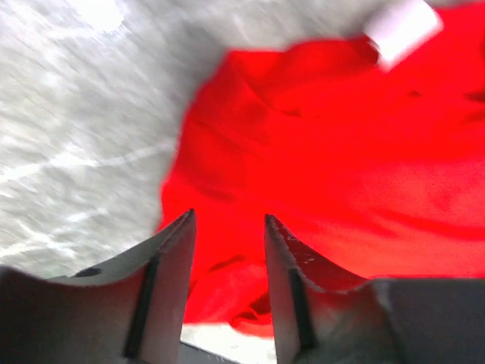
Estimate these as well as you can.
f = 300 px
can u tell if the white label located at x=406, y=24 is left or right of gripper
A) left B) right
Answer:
B
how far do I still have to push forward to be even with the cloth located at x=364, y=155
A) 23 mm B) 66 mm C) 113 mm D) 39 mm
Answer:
B
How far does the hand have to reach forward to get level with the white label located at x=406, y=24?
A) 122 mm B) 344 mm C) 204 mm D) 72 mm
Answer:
D
